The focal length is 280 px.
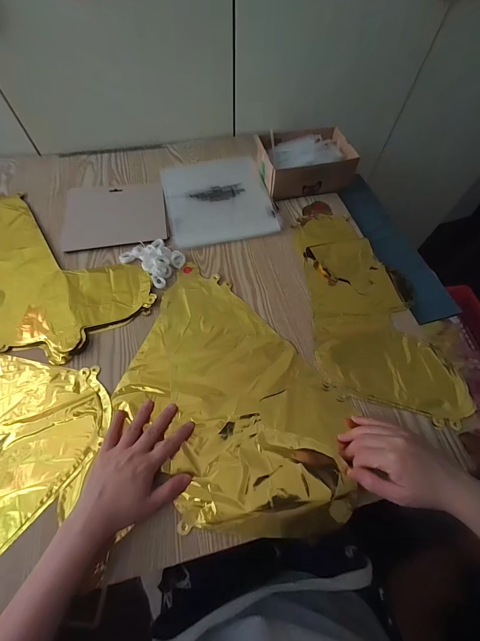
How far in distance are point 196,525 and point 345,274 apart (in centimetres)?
44.2

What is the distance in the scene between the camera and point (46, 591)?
25.9 cm

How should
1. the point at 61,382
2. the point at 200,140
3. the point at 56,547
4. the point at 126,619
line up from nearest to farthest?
the point at 56,547, the point at 61,382, the point at 126,619, the point at 200,140

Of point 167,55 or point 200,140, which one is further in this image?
point 200,140

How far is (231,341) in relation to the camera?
0.444 meters

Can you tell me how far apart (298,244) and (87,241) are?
1.341 feet

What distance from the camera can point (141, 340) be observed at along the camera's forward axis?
0.443 m

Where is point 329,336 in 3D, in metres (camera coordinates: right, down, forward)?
(0.146, 0.026, 0.454)

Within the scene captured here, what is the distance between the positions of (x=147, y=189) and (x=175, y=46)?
28.1 centimetres

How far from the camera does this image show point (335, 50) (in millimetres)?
798

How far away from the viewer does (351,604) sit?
0.397m

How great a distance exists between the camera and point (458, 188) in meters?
1.081

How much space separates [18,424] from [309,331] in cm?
43.7

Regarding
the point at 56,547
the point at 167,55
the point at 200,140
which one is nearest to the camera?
the point at 56,547

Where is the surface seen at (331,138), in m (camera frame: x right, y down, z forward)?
(0.206, -0.409, 0.630)

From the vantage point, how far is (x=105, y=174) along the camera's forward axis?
2.087ft

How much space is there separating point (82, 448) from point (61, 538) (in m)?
0.105

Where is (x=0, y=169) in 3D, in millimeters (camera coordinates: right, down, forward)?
(-538, -339, 629)

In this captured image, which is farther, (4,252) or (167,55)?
(167,55)

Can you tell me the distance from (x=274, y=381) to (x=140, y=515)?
9.03 inches

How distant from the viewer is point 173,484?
33.9 centimetres

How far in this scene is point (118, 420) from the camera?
1.258ft

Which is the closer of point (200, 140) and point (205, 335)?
point (205, 335)
